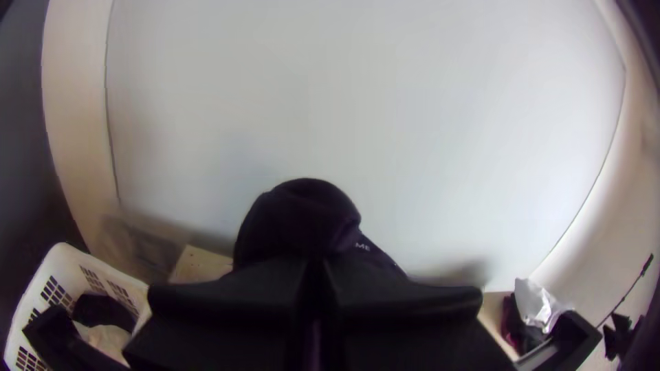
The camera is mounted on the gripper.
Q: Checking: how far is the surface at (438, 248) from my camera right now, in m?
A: Depth: 0.662 metres.
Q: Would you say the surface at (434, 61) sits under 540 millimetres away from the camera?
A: Yes.
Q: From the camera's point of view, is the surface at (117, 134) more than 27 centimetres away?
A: Yes.
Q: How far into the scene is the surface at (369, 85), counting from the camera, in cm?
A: It's 42.4 centimetres away.
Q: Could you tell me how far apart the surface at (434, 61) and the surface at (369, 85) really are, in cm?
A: I'd say 15.2 centimetres.
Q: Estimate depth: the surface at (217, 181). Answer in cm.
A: Somewhere near 55.5 centimetres.
